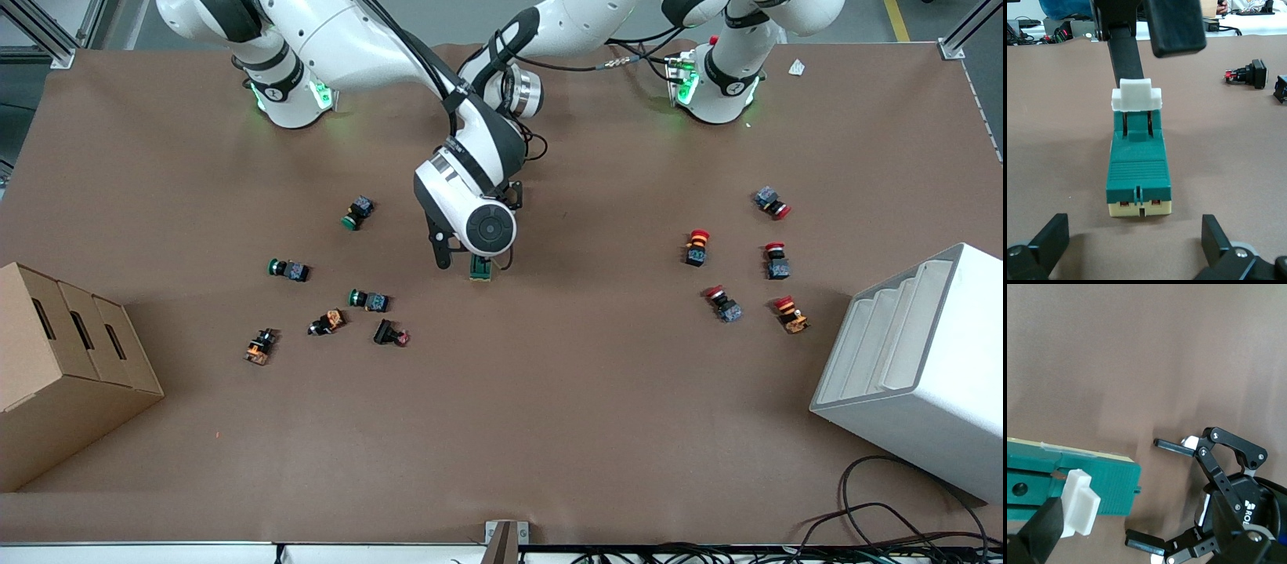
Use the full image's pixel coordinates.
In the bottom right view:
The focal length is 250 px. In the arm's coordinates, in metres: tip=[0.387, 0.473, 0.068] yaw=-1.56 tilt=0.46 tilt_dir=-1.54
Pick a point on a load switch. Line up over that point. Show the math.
Load switch: at (1043, 476)
Going straight down, the gripper lands at: (1116, 477)
Offset right in the picture ≈ -0.055 m
Offset up in the picture ≈ 0.017 m
Picture right, in the arm's axes = (cos(yaw), sin(yaw)) = (cos(-1.56), sin(-1.56)) = (0.011, -1.000)
Picture up, in the arm's axes = (-sin(yaw), cos(yaw)) = (1.000, 0.011)
Move = offset right × picture right + offset up × picture up = -0.055 × (0.011, -1.000) + 0.017 × (1.000, 0.011) = (0.016, 0.055) m
Target = tip + move = (0.387, 0.473) + (0.016, 0.055) = (0.403, 0.528) m
Distance to move = √(0.016² + 0.055²) = 0.057 m
Already lined up (within 0.02 m)? 0.057 ≥ 0.02, so no
